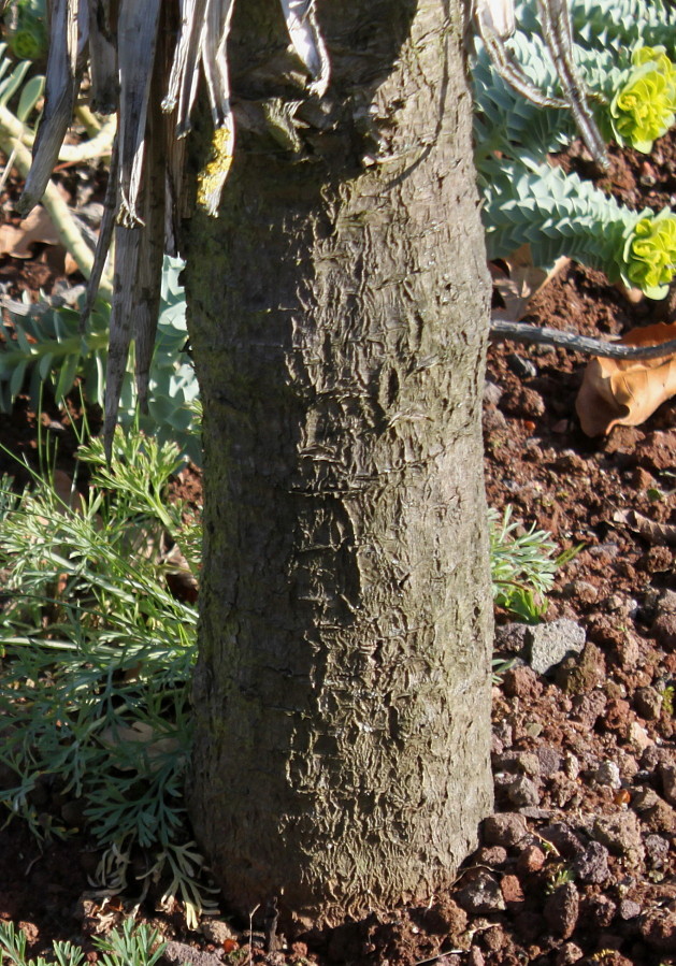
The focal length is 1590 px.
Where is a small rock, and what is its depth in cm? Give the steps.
Pixel: (555, 643)
Opposite edges: (530, 661), (579, 624)
Apparent size = √((579 - 530)² + (661 - 624)²) = 61 px
Actual size ≈ 3.7 cm
Distance = focal length · actual size / apparent size = 1590 · 3.7 / 61 = 96.4 cm
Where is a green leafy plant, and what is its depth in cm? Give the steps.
Pixel: (522, 565)
Opposite edges: (508, 505), (536, 622)
Apparent size = √((536 - 508)² + (622 - 505)²) = 120 px
Actual size ≈ 7.4 cm
Distance = focal length · actual size / apparent size = 1590 · 7.4 / 120 = 98.0 cm
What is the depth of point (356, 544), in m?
0.734
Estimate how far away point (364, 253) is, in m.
0.688
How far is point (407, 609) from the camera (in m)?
0.754
